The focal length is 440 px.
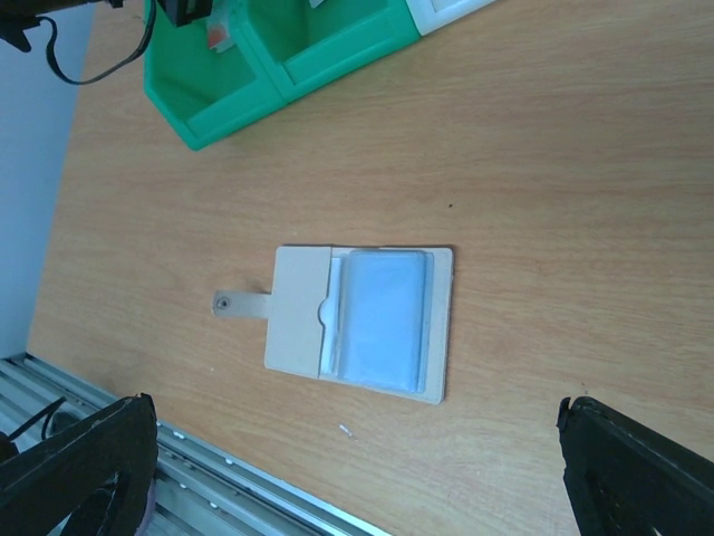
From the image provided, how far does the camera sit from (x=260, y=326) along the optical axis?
38.5 centimetres

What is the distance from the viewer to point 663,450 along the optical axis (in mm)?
67

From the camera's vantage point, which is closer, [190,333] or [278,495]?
[278,495]

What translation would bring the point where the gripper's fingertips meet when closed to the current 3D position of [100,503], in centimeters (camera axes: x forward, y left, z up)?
(-1.4, 4.8, -1.1)

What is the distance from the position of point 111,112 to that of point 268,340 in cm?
41.0

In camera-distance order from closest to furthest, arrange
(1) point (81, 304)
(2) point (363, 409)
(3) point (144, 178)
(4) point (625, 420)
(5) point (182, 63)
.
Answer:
(4) point (625, 420), (2) point (363, 409), (5) point (182, 63), (3) point (144, 178), (1) point (81, 304)

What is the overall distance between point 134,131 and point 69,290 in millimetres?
224

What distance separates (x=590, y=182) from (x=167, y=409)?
419 mm

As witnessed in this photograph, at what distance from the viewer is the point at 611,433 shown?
75 mm

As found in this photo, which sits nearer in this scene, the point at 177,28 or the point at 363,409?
the point at 363,409

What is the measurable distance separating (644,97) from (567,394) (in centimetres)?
17.8

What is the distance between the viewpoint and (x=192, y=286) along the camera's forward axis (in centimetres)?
44.0

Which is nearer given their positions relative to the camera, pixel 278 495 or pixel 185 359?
pixel 278 495

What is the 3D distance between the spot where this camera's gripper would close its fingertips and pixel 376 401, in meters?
0.23

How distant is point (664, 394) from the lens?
9.04 inches

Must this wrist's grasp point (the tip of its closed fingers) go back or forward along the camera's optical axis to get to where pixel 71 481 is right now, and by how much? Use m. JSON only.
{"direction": "back", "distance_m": 0.027}

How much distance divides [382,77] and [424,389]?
24.2 cm

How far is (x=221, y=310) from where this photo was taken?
14.21 inches

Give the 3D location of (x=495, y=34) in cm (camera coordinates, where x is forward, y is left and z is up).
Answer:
(30.5, -10.0, 16.2)

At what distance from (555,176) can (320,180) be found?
183 millimetres

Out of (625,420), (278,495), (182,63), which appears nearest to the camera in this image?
(625,420)

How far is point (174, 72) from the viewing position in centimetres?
40.8

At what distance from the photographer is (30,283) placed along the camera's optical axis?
2.189 ft

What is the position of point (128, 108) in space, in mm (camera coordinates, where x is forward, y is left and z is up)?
(547, 283, 196)

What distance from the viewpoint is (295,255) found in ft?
1.22

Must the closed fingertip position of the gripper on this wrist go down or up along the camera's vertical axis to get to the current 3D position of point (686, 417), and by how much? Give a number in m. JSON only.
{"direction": "down", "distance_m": 0.044}

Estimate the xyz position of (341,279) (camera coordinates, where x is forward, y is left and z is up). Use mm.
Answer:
(341, 9, -11)
